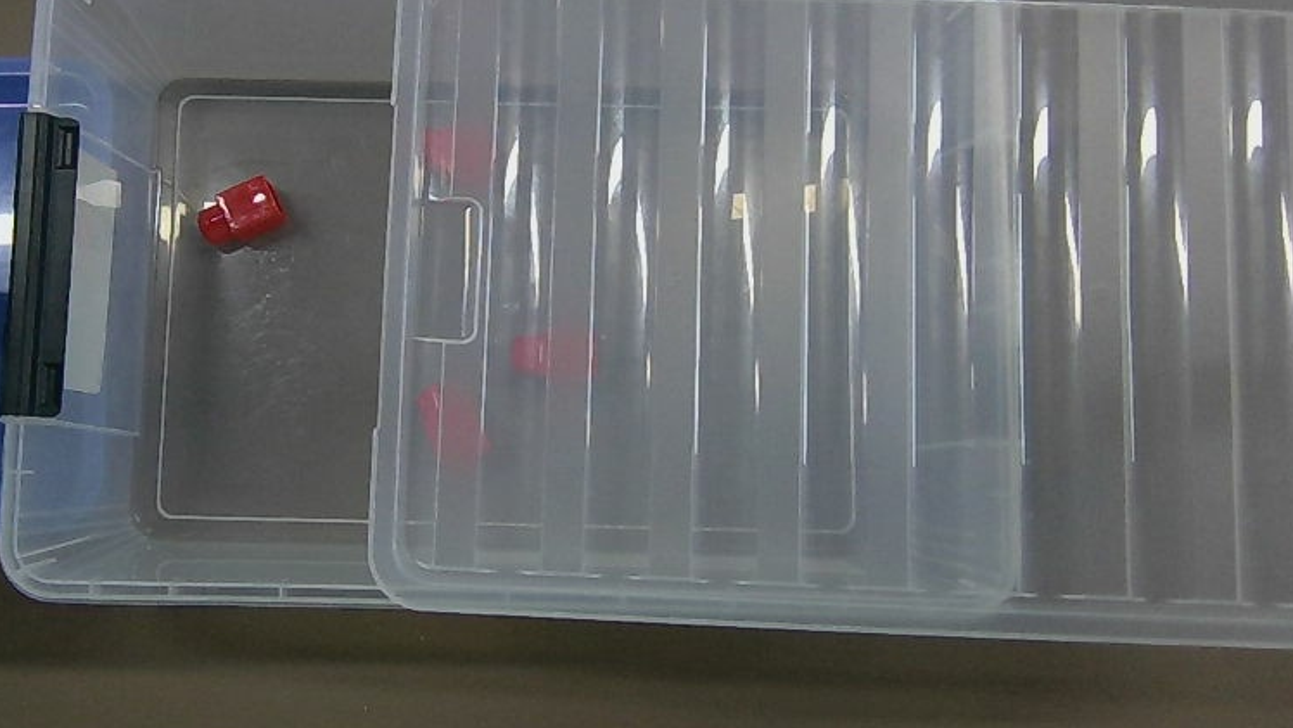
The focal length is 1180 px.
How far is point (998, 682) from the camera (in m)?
0.83
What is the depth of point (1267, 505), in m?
0.66
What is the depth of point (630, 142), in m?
0.83
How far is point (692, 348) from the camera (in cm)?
66.9
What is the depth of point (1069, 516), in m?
0.66
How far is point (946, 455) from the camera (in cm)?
66.9
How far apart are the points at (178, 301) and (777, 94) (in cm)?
44.0
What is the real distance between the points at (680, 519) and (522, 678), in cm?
23.0
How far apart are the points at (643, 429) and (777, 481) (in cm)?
8.0
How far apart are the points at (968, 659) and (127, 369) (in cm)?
63.0
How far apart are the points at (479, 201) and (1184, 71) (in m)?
0.42
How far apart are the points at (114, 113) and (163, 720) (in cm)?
43.1
